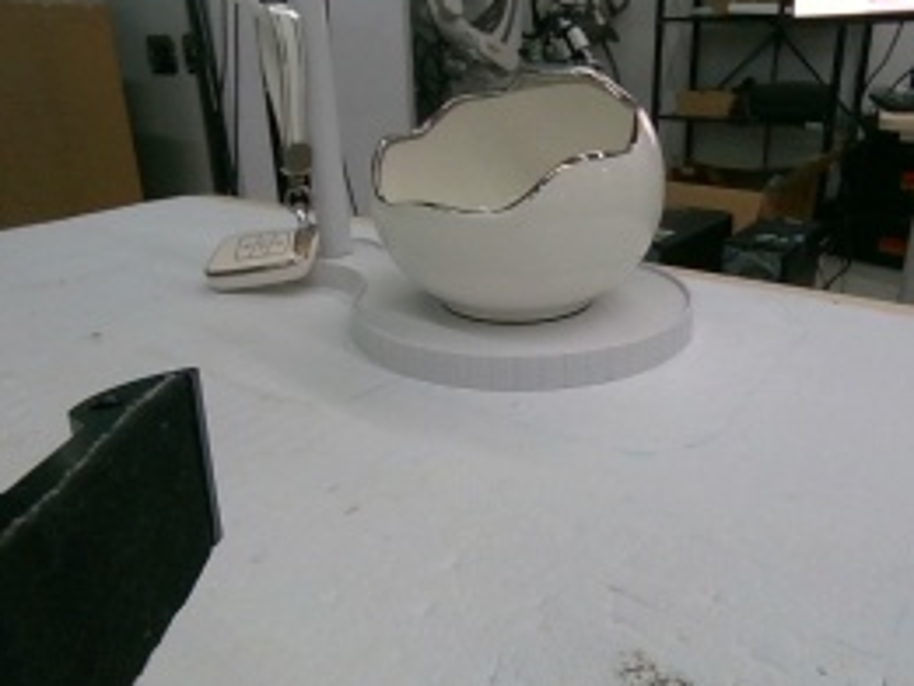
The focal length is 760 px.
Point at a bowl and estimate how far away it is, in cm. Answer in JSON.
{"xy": [516, 208], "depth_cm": 29.4}
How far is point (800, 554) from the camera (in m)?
0.21
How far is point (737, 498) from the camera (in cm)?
23.5
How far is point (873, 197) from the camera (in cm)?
256.1
